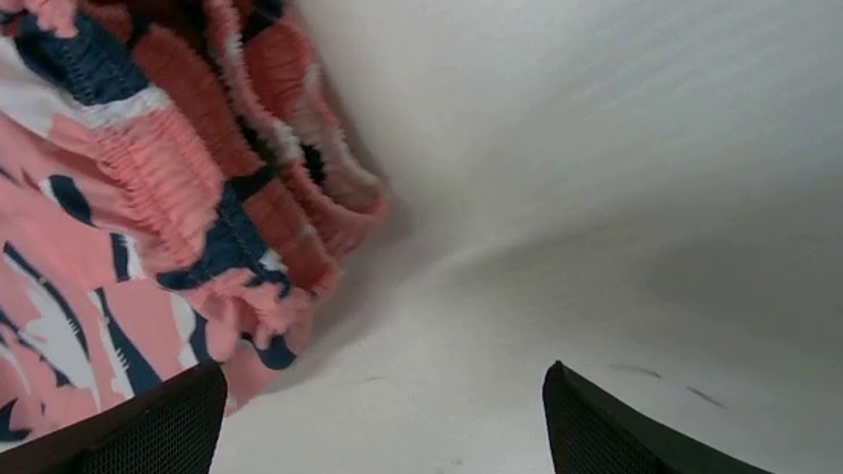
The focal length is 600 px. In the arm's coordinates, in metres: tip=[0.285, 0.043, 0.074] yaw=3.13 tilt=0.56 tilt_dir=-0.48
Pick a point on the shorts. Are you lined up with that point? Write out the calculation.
Shorts: pixel (179, 158)
Where the gripper would land: (490, 260)
Error right in the picture ≈ -0.074 m
Error up in the picture ≈ 0.037 m
Picture right, in the arm's axes = (cos(yaw), sin(yaw)) = (cos(3.13), sin(3.13)) = (-1.000, 0.012)
Picture up, in the arm's axes = (-sin(yaw), cos(yaw)) = (-0.012, -1.000)
Move = error right · picture right + error up · picture up = -0.074 · (-1.000, 0.012) + 0.037 · (-0.012, -1.000) = (0.074, -0.038) m
New position = tip + move = (0.285, 0.043) + (0.074, -0.038) = (0.359, 0.005) m
Length of the move = √(0.074² + (-0.038)²) = 0.083 m
Lined up (within 0.02 m)? 0.083 ≥ 0.02, so no
